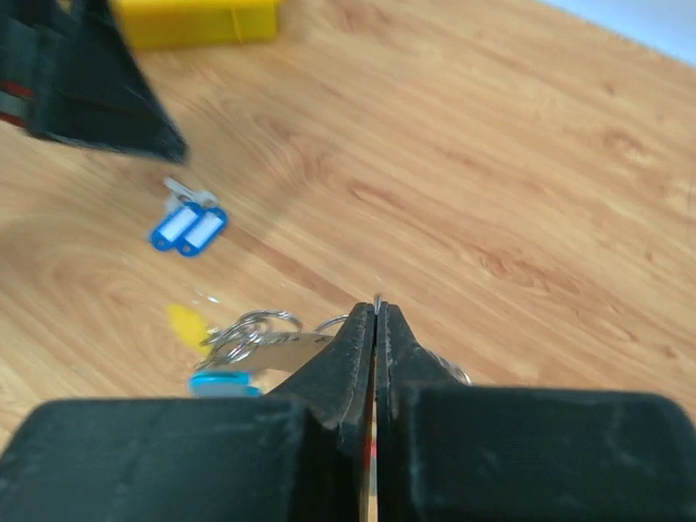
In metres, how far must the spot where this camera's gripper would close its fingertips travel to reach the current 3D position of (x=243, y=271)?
0.241

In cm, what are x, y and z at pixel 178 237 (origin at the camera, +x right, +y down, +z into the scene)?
(-13.5, -1.9, 38.1)

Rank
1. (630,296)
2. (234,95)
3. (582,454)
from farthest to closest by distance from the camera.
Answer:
(234,95) > (630,296) > (582,454)

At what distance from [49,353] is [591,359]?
0.399 meters

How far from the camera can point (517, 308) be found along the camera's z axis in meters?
0.362

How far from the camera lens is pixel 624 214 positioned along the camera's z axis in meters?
0.401

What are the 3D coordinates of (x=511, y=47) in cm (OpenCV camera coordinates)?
(17.9, -23.3, 49.5)

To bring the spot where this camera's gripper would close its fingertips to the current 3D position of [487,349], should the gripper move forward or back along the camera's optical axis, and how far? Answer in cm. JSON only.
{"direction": "forward", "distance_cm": 19.7}

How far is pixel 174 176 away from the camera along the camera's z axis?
41.4cm

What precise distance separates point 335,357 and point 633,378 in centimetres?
33.0

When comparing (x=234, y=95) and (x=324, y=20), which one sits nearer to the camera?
(x=234, y=95)

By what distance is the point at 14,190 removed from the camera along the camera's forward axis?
40.7 centimetres

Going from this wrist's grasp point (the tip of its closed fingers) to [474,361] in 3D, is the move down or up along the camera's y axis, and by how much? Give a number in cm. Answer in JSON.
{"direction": "down", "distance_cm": 5.8}

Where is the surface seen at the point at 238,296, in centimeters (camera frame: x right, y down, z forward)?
(-8.3, 2.7, 36.5)

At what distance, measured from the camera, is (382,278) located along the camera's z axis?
0.372m

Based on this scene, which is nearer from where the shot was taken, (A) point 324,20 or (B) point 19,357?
(B) point 19,357

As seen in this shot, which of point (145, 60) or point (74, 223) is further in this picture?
point (145, 60)

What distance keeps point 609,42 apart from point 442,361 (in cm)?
42.1

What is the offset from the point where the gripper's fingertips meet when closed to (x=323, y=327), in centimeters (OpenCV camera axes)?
(-2.1, 3.3, 20.5)

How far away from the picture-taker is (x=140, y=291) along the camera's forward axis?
14.42 inches

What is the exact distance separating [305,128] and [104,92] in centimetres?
21.6

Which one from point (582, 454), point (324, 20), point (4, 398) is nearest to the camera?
point (582, 454)

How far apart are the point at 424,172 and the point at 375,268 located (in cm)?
10.7

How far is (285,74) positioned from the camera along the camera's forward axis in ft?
1.545

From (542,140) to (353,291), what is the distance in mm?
240

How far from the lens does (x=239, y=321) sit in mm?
354

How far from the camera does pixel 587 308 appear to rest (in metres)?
0.362
